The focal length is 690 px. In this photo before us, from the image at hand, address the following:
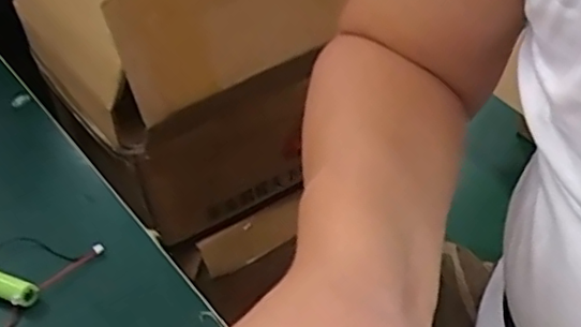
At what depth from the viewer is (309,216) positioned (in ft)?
0.930

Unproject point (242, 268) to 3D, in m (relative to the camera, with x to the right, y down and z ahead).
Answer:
(-0.046, 0.101, 0.664)

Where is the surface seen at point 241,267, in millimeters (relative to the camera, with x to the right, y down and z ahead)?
(-47, 99, 663)

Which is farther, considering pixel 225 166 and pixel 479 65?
pixel 225 166

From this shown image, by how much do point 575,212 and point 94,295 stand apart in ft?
0.919

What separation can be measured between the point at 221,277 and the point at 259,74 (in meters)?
0.206

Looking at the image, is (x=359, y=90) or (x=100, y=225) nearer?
(x=359, y=90)

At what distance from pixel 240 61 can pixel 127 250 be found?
0.584ft

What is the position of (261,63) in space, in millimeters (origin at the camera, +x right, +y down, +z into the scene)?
(-24, -80, 555)

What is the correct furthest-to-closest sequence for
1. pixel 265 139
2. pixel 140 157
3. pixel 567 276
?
pixel 265 139 > pixel 140 157 > pixel 567 276

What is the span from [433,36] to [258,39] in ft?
0.654

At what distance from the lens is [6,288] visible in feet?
1.400

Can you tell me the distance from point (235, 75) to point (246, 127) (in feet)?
0.245

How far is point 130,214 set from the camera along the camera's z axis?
47.9 cm

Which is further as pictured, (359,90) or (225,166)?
(225,166)

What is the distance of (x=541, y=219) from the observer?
360mm

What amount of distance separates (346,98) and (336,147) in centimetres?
4.7

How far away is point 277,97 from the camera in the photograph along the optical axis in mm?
600

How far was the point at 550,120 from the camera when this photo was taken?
0.318 meters

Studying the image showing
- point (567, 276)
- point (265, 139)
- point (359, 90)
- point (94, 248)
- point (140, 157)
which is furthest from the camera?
point (265, 139)

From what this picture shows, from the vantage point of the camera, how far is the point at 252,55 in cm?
54.7

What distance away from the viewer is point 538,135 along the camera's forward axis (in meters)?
0.327

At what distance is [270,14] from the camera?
1.794 ft
